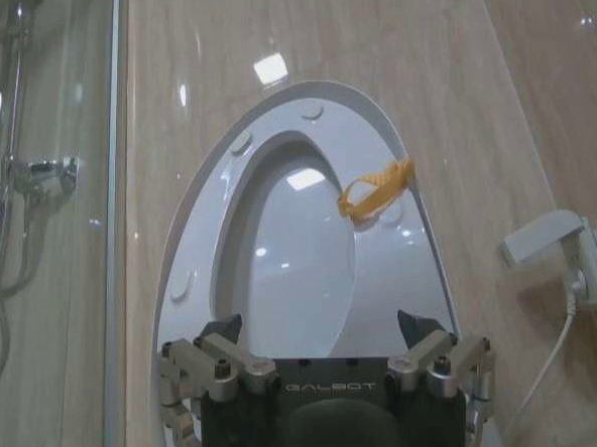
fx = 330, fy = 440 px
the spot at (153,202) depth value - 100.3 cm
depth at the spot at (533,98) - 71.2 cm
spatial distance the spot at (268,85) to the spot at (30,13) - 110.4 cm
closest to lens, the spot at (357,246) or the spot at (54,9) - The spot at (357,246)
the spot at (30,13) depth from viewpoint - 133.3 cm
